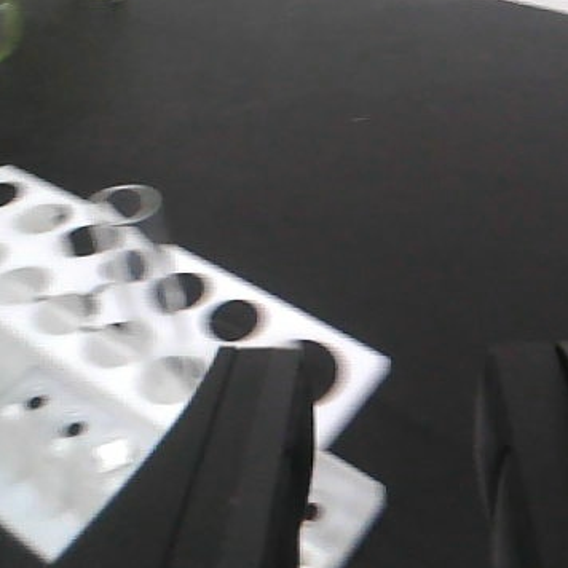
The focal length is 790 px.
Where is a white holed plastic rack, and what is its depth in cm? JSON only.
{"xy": [74, 431], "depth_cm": 36.3}
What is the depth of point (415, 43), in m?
0.723
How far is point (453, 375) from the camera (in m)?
0.413
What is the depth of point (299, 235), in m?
0.501
